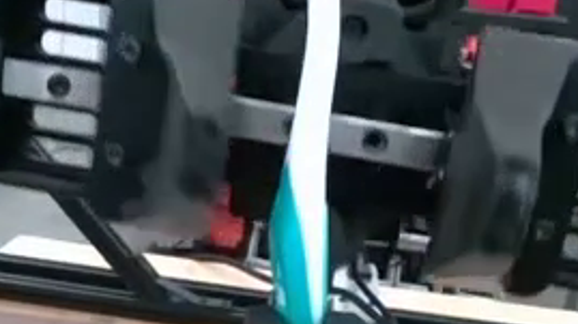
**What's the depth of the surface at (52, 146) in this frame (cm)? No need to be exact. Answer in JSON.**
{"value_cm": 19}

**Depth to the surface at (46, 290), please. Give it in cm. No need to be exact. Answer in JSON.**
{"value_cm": 66}

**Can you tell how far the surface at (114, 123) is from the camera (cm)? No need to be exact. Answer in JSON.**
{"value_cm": 16}

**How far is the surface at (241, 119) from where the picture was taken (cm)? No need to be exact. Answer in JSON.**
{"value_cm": 17}

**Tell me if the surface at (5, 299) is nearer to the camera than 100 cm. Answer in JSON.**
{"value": true}

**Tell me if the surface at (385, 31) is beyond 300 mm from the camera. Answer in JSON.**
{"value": false}

